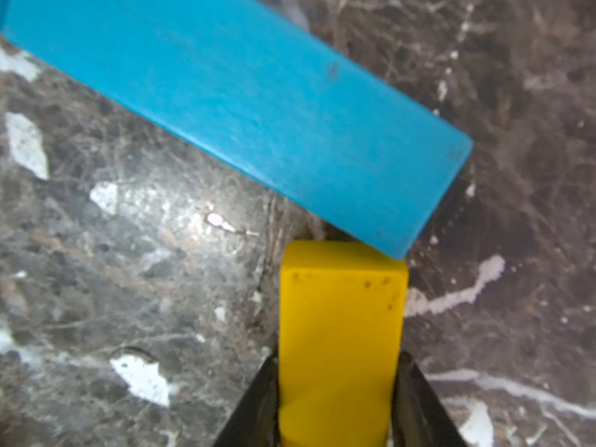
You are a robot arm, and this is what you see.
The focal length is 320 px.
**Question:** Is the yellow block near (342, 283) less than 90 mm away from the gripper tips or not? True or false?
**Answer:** true

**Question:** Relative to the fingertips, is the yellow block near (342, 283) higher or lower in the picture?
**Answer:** higher

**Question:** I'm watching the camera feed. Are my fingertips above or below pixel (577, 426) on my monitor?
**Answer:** above

